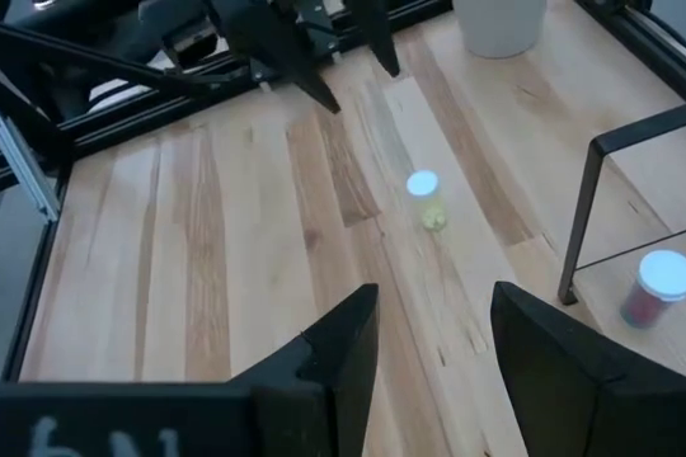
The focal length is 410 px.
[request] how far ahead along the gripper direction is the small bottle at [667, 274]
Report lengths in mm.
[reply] 100
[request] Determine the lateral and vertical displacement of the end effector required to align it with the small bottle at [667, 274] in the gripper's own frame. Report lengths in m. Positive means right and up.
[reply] (0.132, -0.042)
